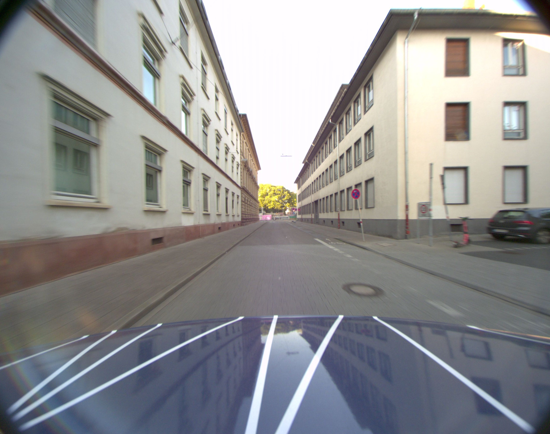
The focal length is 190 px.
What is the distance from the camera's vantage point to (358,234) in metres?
15.2

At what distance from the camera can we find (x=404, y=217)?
10446 mm

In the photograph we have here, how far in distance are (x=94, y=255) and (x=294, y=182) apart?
53.5 metres

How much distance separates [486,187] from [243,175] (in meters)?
26.3

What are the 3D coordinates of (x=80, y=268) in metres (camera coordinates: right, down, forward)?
(-4.79, 1.20, 4.74)

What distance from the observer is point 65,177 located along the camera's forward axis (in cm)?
518

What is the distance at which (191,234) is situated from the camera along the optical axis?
11.0 metres

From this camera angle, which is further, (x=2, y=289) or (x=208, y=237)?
(x=208, y=237)

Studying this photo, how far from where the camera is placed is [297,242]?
39.1 feet

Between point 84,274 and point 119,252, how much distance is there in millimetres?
1129

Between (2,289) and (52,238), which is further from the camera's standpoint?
(52,238)

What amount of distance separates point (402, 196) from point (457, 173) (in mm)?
3410

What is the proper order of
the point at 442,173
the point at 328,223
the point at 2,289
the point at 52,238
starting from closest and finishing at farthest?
the point at 2,289, the point at 52,238, the point at 442,173, the point at 328,223

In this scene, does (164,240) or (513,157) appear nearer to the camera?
(164,240)

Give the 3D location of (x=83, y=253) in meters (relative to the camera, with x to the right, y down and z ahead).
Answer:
(-4.81, 0.84, 4.82)

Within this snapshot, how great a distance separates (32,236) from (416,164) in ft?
47.3

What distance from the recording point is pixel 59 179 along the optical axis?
5.06m

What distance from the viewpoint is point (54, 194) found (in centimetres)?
448

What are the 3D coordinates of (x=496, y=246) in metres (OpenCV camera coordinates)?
(9.47, 1.17, 8.30)

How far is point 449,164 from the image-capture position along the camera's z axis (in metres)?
10.4

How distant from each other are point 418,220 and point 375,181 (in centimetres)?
360

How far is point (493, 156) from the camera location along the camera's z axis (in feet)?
34.3

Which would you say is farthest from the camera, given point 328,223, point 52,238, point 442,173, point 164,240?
point 328,223
